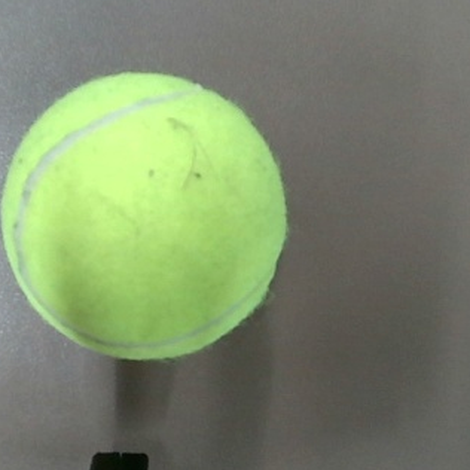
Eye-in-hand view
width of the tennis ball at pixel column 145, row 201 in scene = 6.1 cm
